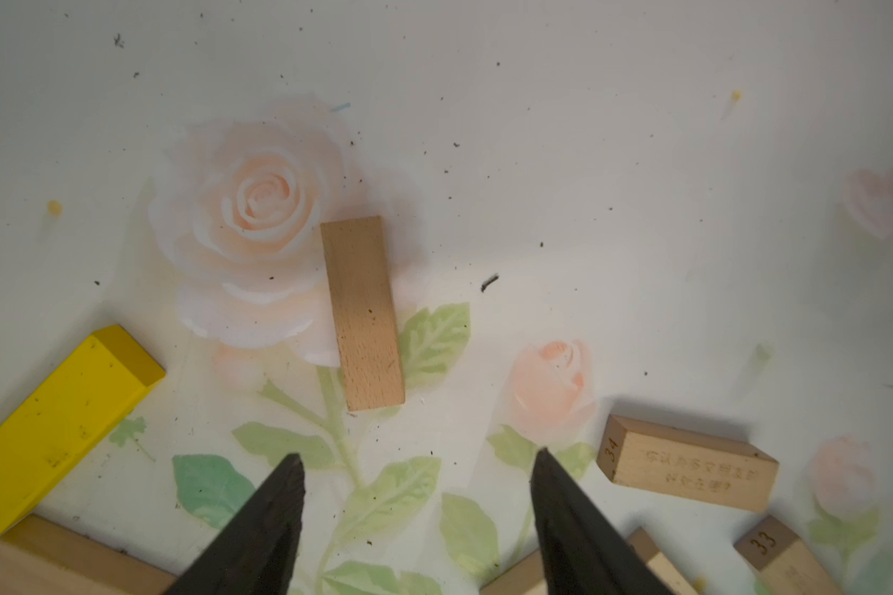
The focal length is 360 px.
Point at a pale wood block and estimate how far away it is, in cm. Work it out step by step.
Location: (652, 457)
Edges: (600, 446), (774, 482)
Size in pixels = sqrt((774 - 600)**2 + (482 - 446)**2) = 178 px
Real size ~ 7.9 cm
Distance from the camera = focal length * real size / size in pixels = 360 * 7.9 / 178 = 16.0 cm
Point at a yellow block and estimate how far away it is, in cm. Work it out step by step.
Location: (93, 390)
Edges: (24, 402), (80, 458)
Size in pixels = sqrt((80 - 24)**2 + (458 - 402)**2) = 79 px
Real size ~ 3.1 cm
Distance from the camera = focal length * real size / size in pixels = 360 * 3.1 / 79 = 14.1 cm
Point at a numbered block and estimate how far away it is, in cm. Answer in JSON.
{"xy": [776, 553], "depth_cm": 17.1}
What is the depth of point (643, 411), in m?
0.174
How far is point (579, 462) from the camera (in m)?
0.175
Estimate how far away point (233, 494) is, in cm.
16.8
